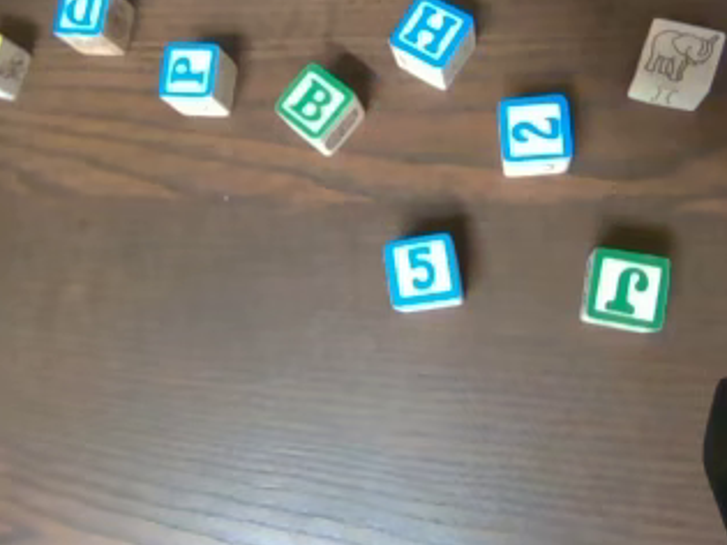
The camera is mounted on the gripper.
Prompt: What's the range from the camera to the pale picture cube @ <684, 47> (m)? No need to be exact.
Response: 0.32 m.

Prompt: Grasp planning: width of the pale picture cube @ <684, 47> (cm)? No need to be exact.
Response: 3 cm.

